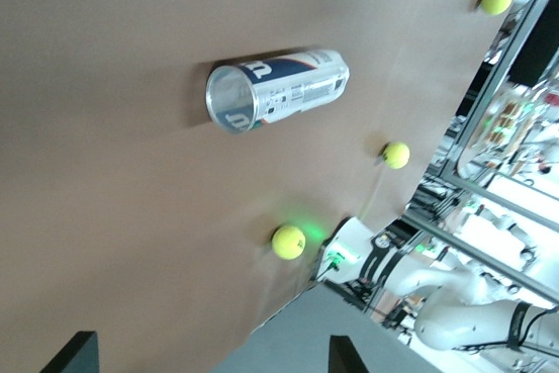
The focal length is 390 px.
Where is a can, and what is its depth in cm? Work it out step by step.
Location: (254, 93)
Endpoints: (272, 59), (283, 118)
Apparent size = √((283 - 272)² + (118 - 59)²) = 60 px
Physical size ≈ 6.7 cm
Distance from the camera = focal length × physical size / apparent size = 390 × 6.7 / 60 = 43.5 cm
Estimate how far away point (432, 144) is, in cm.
144.5
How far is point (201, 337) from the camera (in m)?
0.79
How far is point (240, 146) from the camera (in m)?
0.56
